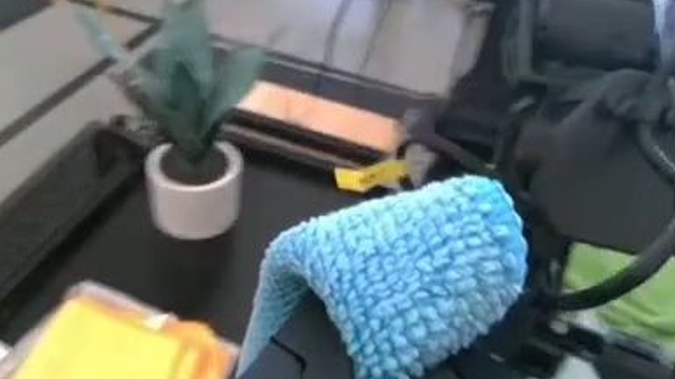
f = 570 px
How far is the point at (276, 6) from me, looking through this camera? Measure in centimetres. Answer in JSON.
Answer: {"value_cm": 307.1}
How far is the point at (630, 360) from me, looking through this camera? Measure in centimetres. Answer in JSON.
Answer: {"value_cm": 30.5}
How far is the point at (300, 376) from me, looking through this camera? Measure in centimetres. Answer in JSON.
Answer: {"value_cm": 6.5}
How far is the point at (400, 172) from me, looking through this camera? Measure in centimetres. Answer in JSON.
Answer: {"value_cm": 69.9}
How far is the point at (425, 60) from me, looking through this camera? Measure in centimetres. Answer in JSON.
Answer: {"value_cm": 277.5}
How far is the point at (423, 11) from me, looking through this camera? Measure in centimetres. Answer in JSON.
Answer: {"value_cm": 319.8}
